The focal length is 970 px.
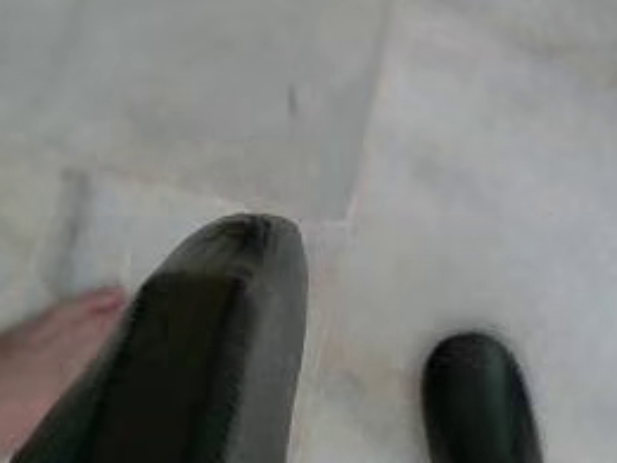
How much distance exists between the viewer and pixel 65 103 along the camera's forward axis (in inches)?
28.45

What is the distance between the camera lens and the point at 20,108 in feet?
2.394

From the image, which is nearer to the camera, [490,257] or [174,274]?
[174,274]

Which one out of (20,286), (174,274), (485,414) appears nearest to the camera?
(174,274)

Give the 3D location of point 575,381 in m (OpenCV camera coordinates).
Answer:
(0.178, 0.100, 0.632)

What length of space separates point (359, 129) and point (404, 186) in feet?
0.171

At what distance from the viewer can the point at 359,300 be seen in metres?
0.663

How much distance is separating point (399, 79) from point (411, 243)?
0.117 m

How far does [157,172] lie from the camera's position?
70.2 cm

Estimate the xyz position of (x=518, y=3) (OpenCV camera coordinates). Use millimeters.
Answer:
(150, -162, 668)

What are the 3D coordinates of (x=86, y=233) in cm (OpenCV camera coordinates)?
(-15.7, 0.1, 70.7)

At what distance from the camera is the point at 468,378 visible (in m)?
0.618

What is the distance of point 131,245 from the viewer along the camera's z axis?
699mm

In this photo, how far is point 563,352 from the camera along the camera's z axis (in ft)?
2.085

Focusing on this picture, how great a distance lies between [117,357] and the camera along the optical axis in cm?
7.2

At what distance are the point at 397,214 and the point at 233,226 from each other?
0.577 metres

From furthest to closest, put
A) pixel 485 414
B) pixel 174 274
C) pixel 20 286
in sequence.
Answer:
pixel 20 286, pixel 485 414, pixel 174 274

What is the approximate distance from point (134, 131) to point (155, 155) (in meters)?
0.025

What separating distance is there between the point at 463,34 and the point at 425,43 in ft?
0.091

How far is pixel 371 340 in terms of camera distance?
65.8cm

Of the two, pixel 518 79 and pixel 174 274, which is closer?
pixel 174 274
